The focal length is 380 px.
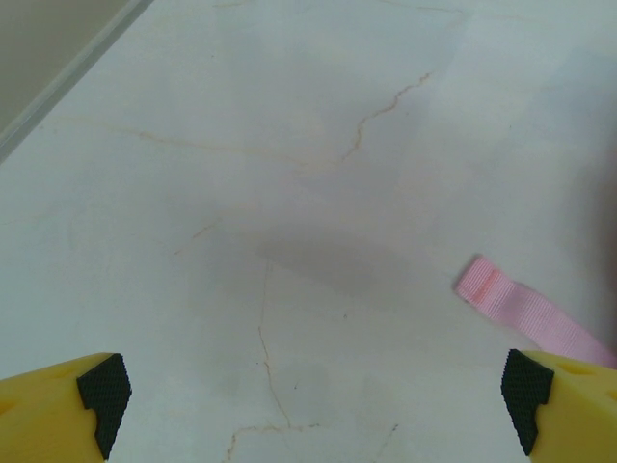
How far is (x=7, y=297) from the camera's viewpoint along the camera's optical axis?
189 millimetres

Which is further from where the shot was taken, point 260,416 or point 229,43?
point 229,43

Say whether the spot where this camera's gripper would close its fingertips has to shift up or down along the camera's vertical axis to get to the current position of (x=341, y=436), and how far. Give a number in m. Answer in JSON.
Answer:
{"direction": "down", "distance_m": 0.058}

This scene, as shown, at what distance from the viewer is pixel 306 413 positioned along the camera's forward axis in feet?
0.568

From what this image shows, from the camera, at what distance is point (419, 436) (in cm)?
17.1

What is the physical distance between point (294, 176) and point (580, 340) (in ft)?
0.566

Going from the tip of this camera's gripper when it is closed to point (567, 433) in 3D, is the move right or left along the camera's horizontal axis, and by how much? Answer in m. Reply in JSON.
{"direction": "right", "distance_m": 0.048}

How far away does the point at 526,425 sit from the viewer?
85 millimetres

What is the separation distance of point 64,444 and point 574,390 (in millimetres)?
97

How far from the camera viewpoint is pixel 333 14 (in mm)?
274

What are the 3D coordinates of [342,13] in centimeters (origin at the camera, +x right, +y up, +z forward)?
(2.5, 15.8, 27.4)

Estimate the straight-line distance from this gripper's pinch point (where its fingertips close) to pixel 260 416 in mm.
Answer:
96

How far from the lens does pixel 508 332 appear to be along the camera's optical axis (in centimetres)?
18.9

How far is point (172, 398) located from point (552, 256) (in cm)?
21.0

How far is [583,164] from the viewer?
23.0 cm

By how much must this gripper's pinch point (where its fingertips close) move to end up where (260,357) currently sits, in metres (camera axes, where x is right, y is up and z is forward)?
(-0.025, -0.026, 0.089)

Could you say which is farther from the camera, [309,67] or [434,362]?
[309,67]

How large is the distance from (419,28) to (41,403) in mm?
298

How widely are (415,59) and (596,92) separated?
4.82 inches

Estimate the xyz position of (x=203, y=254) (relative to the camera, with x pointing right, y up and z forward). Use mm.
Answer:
(-56, -12, 201)

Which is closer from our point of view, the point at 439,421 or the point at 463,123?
the point at 439,421

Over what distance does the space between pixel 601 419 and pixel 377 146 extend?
0.187 m

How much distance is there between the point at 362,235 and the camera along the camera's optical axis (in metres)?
0.208

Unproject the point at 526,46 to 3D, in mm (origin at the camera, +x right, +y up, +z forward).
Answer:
(155, 131, 267)

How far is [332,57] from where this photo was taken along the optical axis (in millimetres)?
258
